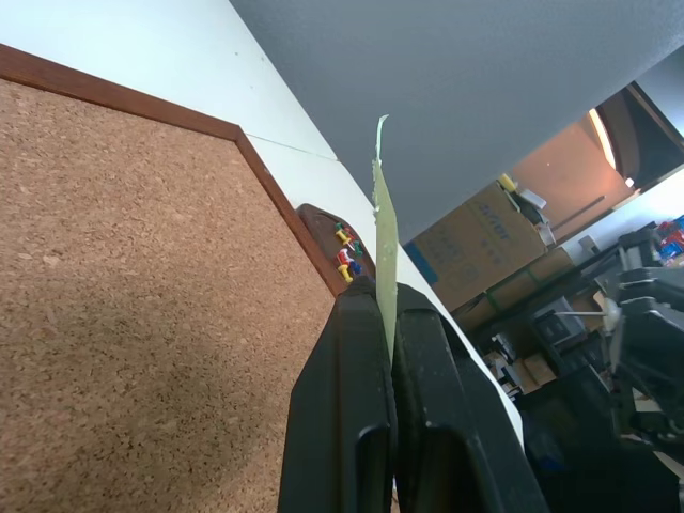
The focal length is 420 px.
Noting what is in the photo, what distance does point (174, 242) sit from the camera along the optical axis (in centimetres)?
17.8

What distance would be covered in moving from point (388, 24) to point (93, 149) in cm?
59.3

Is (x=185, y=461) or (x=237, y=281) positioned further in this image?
(x=237, y=281)

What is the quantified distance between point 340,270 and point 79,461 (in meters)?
0.219

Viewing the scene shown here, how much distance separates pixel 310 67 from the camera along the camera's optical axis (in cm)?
67.2

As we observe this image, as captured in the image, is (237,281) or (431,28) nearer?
(237,281)

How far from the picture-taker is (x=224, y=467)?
0.133 metres

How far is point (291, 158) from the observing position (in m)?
0.383

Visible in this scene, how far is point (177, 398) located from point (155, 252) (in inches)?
2.36

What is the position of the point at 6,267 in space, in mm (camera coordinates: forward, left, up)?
(114, 93, -2)

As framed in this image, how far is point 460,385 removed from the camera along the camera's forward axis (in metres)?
0.061

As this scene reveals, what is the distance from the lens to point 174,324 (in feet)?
0.493

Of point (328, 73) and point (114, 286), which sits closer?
point (114, 286)

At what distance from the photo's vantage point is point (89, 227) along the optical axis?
145 mm

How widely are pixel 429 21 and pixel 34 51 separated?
614 millimetres

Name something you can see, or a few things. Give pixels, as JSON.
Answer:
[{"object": "background boxes", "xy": [485, 230]}]

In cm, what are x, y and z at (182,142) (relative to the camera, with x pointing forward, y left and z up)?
(23.0, 8.9, 6.6)

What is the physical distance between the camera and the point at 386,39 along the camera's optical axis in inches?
25.75
